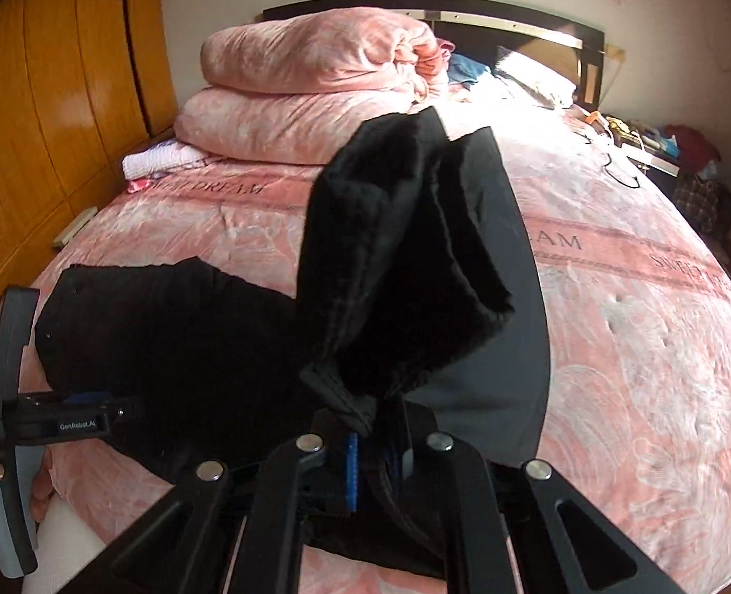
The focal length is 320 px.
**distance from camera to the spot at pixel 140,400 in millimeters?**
206

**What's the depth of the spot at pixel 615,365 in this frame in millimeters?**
278

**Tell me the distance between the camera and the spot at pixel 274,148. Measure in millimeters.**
634

